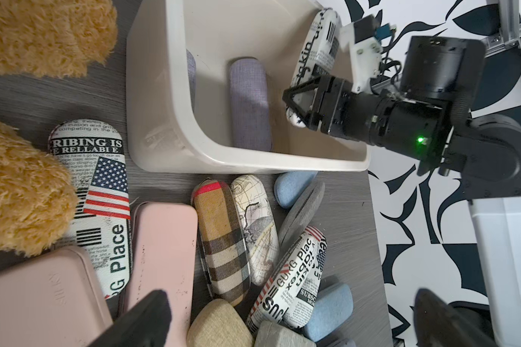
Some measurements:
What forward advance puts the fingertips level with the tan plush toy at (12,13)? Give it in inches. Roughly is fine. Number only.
4
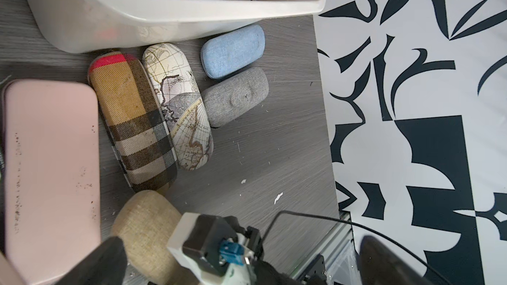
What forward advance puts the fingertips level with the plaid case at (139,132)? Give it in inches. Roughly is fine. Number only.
6
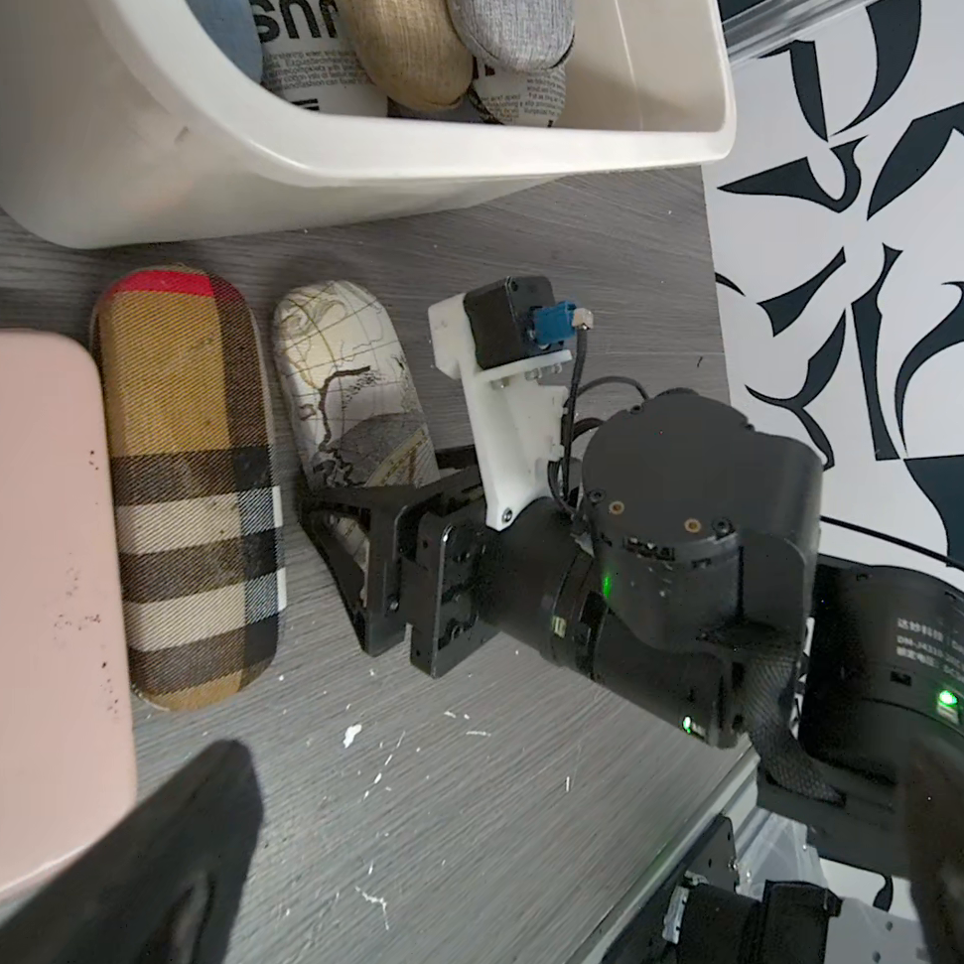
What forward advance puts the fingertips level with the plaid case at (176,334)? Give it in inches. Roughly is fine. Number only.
7
